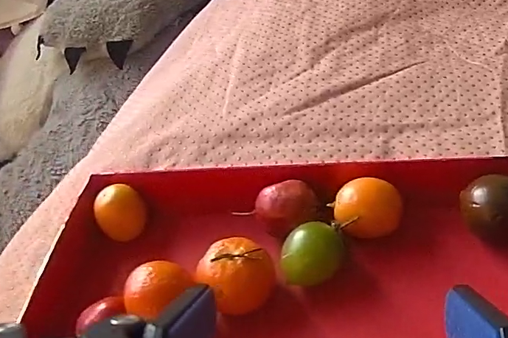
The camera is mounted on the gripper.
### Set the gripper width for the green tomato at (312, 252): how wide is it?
3.1 centimetres

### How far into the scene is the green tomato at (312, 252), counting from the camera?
26.4 centimetres

